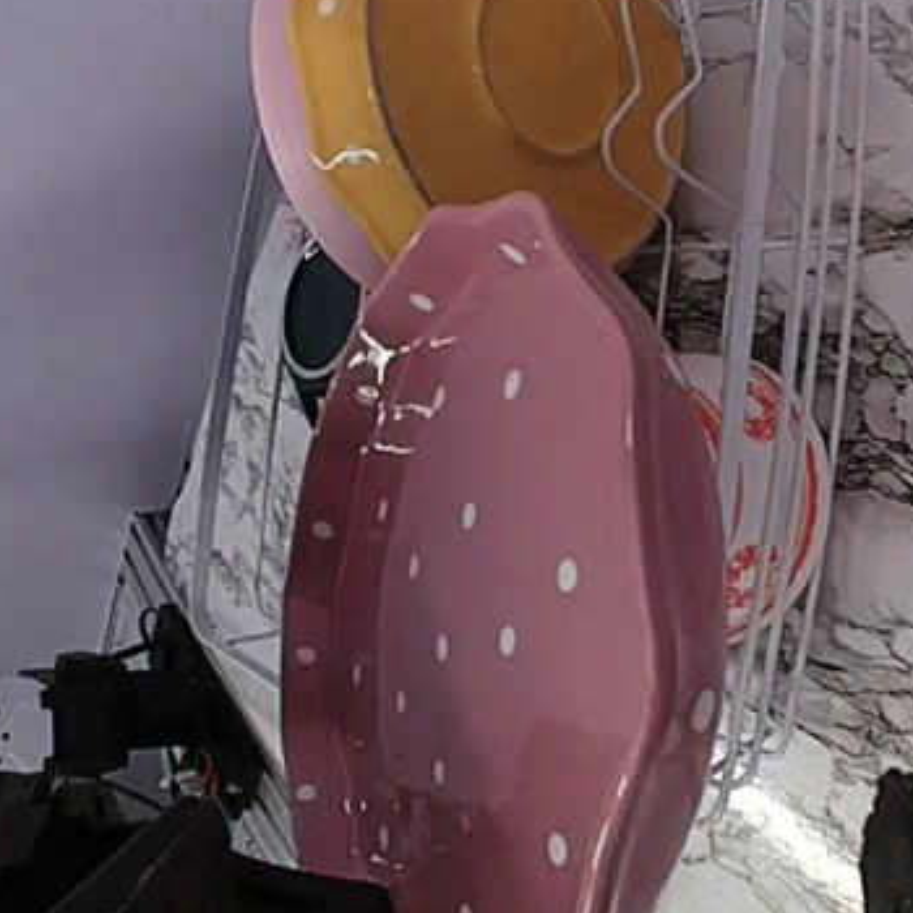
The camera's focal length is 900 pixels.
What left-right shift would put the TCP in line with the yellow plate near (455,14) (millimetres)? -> 28 millimetres to the left, more or less.
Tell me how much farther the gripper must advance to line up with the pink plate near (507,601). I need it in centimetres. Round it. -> 9 centimetres.
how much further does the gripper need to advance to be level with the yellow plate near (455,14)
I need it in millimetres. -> Roughly 242 millimetres ahead of the tips.
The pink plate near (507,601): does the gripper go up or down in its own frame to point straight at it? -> It's down in the gripper's frame.
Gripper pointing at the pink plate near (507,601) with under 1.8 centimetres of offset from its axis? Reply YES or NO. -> NO
